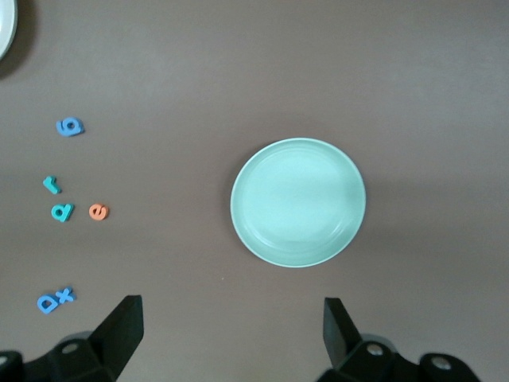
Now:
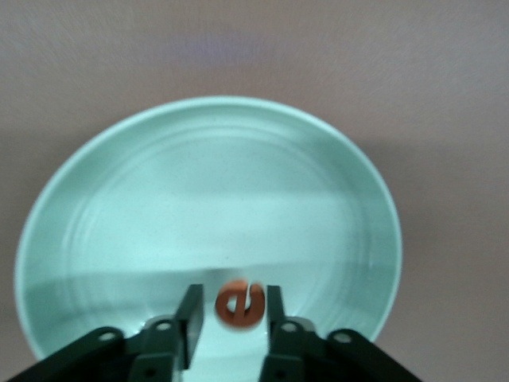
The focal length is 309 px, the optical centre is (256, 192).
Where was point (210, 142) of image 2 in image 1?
[293, 151]
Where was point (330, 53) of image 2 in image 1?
[336, 118]
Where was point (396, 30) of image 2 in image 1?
[362, 109]
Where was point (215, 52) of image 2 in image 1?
[295, 120]
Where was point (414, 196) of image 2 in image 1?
[375, 172]
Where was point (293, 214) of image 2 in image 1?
[322, 178]
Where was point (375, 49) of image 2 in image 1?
[354, 116]
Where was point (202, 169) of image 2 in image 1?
[289, 160]
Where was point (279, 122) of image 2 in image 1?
[316, 143]
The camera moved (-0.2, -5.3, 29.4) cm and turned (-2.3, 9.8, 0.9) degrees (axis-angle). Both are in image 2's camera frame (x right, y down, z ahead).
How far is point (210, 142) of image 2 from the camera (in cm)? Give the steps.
Match in image 1: (293, 151)
Lens distortion: small
Without the rotation = (293, 151) rotated by (2.3, -9.8, -0.9) degrees = (239, 138)
Shift in x = 239 − 210 = 29 px
Pixels from centre = 239 − 256 = -17 px
Depth = (focal length × move right − pixels from centre × move ahead) / shift = (309 × (-0.2) − (-17) × 29.4) / 29 = (-61.8 − (-499.8)) / 29 = 438 / 29 = 15.1 cm
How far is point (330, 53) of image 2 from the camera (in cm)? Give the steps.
Match in image 1: (336, 118)
Lens distortion: small
Without the rotation = (336, 118) rotated by (2.3, -9.8, -0.9) degrees = (281, 106)
Shift in y = 106 − 53 = 53 px
Pixels from centre = 106 − 192 = -86 px
Depth = (focal length × move down − pixels from centre × move ahead) / shift = (309 × (-5.3) − (-86) × 29.4) / 53 = (-1637.7 − (-2528.4)) / 53 = 890.7 / 53 = 16.8 cm
